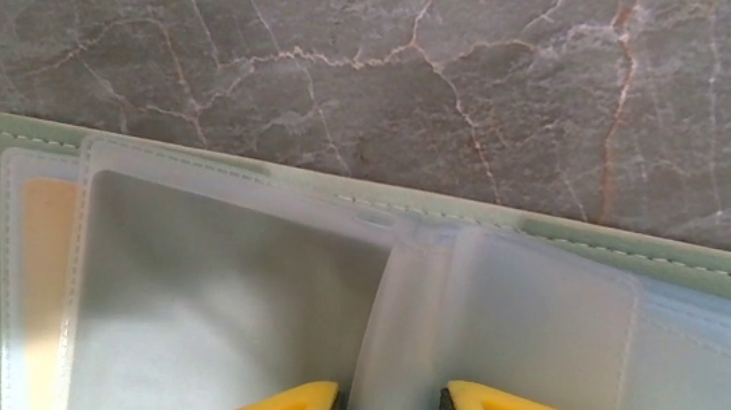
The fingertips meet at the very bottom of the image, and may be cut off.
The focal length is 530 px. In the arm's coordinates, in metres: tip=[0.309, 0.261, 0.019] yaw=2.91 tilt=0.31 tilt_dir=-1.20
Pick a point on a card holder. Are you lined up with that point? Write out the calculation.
Card holder: pixel (259, 288)
Spot straight below the gripper: (396, 404)
Gap right in the image ≈ -0.024 m
Gap up in the image ≈ 0.020 m
Image right, in the arm's axes = (cos(yaw), sin(yaw)) = (cos(2.91), sin(2.91)) = (-0.973, 0.230)
Image up, in the arm's axes = (-sin(yaw), cos(yaw)) = (-0.230, -0.973)
Move = gap right · image right + gap up · image up = -0.024 · (-0.973, 0.230) + 0.020 · (-0.230, -0.973) = (0.019, -0.025) m
Goal = tip + move = (0.309, 0.261) + (0.019, -0.025) = (0.328, 0.236) m
Length of the move = √(0.019² + (-0.025)²) = 0.031 m
Lined up (within 0.02 m)? 0.031 ≥ 0.02, so no
